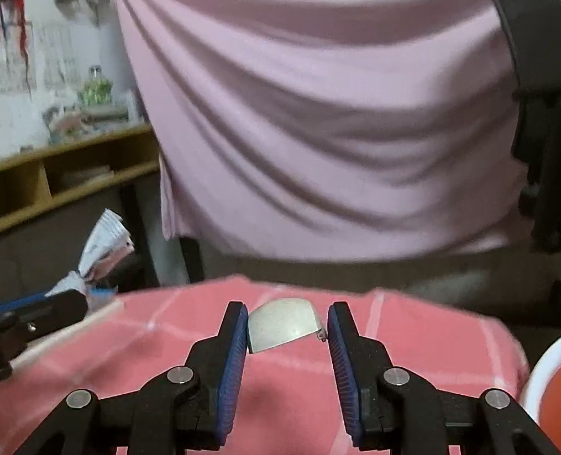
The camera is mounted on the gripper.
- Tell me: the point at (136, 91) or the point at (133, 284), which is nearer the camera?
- the point at (136, 91)
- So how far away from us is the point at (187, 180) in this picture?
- about 41.9 inches
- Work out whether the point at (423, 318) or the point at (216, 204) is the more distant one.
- the point at (216, 204)
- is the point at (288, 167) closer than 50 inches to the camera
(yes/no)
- yes
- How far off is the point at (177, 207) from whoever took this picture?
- about 45.0 inches
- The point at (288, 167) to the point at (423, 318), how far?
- about 30.2 inches
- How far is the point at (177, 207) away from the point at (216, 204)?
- about 6.7 inches
